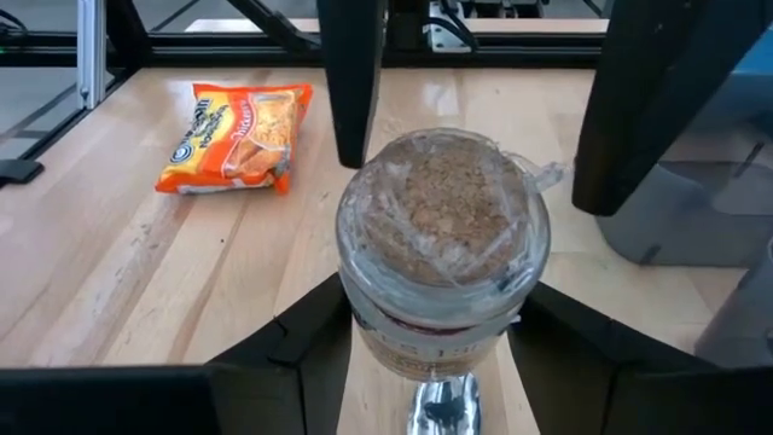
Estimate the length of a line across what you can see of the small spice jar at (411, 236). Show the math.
True span ≈ 3.6 cm
Edges: (342, 195), (522, 303)
Span in pixels = sqrt((522 - 342)^2 + (303 - 195)^2) = 210 px
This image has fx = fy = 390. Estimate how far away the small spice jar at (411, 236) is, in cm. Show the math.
Depth = focal length * true span / span in pixels = 390 * 3.6 / 210 = 6.7 cm
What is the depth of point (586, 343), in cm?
6.6
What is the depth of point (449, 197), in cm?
6.6
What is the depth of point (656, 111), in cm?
6.3
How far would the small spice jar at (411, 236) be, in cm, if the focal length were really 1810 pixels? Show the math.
Depth = focal length * true span / span in pixels = 1810 * 3.6 / 210 = 31.0 cm
